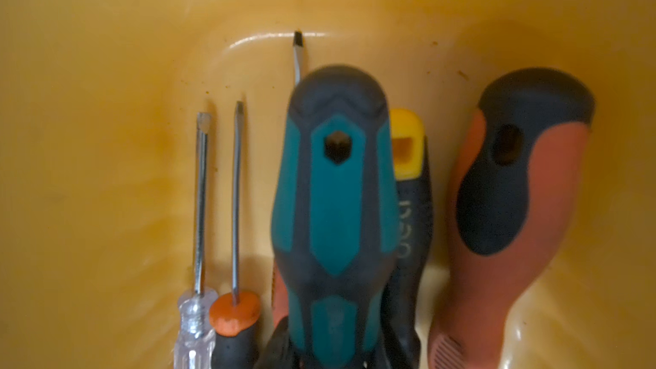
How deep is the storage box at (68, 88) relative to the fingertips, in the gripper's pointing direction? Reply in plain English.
0.9 cm or so.
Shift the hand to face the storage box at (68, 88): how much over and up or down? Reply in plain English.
I'd say 6.7 cm left and 7.2 cm up.
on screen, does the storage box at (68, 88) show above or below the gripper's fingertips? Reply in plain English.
In the photo, the storage box at (68, 88) is above the gripper's fingertips.
